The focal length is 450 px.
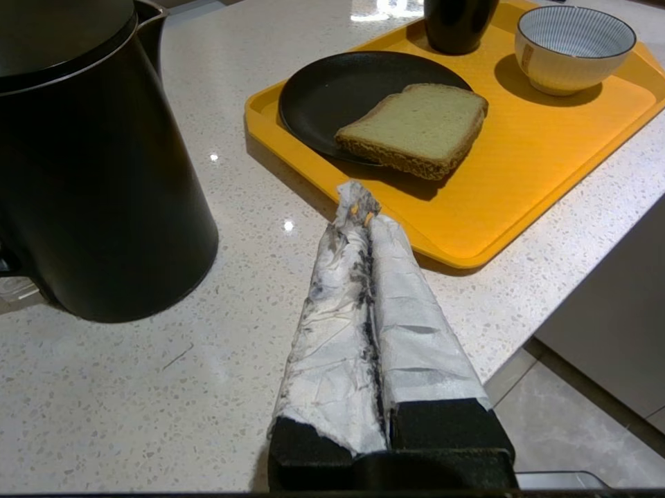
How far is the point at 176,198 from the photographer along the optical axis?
307mm

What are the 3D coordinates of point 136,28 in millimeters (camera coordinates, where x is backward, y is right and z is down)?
(-240, -105, -119)

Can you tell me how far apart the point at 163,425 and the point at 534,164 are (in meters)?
0.40

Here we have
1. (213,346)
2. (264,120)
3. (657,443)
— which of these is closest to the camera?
(213,346)

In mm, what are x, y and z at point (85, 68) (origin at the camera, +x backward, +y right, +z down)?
(-215, -120, -87)

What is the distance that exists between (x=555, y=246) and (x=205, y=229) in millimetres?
288

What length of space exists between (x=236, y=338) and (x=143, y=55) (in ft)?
0.64

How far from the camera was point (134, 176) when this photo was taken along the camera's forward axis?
268 mm

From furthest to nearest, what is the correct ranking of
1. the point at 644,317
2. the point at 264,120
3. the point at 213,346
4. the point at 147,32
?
the point at 644,317, the point at 264,120, the point at 213,346, the point at 147,32

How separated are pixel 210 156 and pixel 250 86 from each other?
13.3 centimetres

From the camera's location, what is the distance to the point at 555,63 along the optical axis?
0.47 m

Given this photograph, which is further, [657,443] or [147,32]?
[657,443]

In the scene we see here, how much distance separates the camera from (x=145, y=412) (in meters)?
0.29

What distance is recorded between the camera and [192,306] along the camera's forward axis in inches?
13.59

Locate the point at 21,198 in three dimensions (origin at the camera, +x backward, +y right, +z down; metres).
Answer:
(-0.249, -0.176, -0.028)

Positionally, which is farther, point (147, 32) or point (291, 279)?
point (291, 279)

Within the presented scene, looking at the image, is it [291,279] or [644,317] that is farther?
[644,317]

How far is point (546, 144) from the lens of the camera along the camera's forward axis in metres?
0.47

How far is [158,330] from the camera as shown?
1.089ft

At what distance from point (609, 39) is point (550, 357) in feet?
3.00

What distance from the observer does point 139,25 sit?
0.24 metres

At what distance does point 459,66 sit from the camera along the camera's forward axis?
566mm

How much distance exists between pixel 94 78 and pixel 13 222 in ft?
0.37
